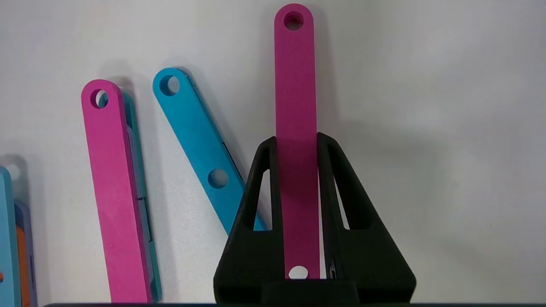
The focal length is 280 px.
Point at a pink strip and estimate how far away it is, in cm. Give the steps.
Location: (294, 41)
Edges: (276, 142), (316, 141)
Apparent size = sqrt((316 - 276)^2 + (142 - 141)^2) = 40 px
Real size: about 1.7 cm
Depth = focal length * real size / apparent size = 280 * 1.7 / 40 = 11.9 cm
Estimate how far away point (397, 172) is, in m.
0.131
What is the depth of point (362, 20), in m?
0.129
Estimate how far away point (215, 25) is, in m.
0.136
